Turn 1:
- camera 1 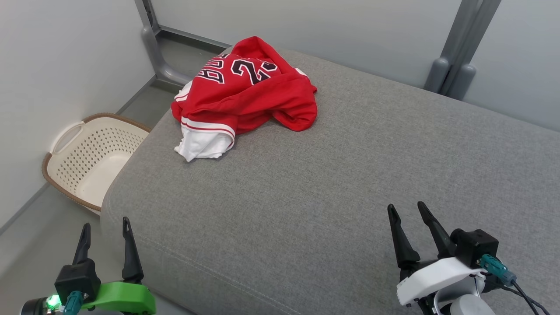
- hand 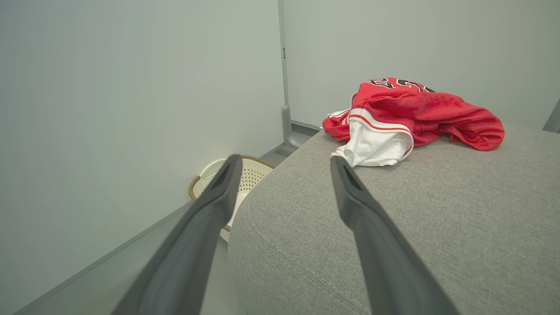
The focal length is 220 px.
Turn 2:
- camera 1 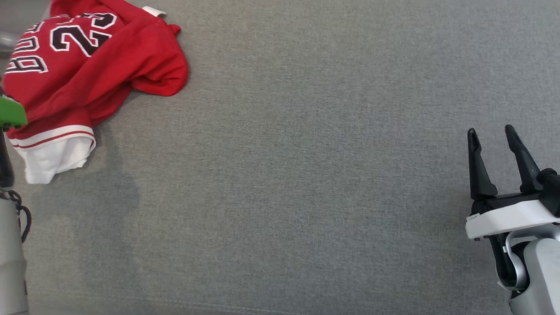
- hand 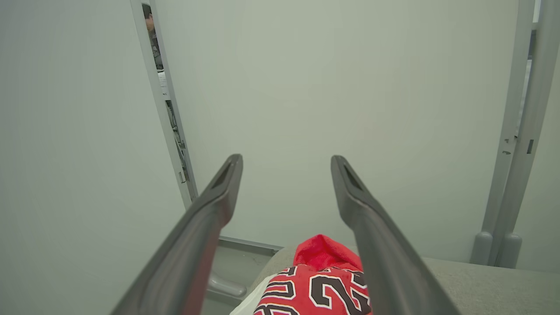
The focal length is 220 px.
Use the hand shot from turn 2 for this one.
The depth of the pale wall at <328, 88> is 58.7cm.
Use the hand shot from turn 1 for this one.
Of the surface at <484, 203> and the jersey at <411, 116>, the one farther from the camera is the jersey at <411, 116>.
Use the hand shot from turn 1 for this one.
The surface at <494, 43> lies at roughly 57.1cm from the camera.
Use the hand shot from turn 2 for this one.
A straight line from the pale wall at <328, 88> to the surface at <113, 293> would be 71.7cm long.
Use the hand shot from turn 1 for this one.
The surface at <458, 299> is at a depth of 17.8cm.
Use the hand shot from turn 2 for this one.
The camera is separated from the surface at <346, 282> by 25.0cm.
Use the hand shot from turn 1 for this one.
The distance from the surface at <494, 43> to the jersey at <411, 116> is 54.6cm.
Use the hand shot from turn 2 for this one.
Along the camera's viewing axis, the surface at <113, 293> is 46.0cm out.
